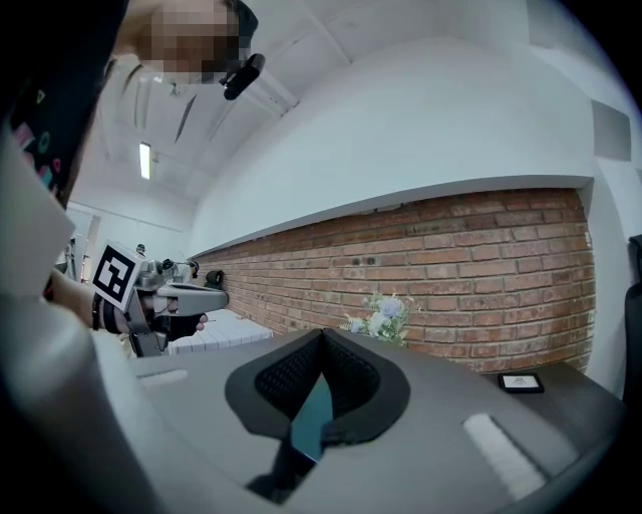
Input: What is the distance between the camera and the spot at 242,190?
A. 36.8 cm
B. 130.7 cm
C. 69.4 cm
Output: B.
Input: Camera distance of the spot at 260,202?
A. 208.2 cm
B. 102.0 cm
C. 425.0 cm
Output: B.
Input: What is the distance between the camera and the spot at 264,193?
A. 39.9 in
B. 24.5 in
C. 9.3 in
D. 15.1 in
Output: A.
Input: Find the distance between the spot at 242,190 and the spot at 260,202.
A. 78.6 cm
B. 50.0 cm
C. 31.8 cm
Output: B.
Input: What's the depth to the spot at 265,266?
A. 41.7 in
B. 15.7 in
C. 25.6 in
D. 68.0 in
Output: A.
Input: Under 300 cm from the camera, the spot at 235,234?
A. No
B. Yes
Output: B.
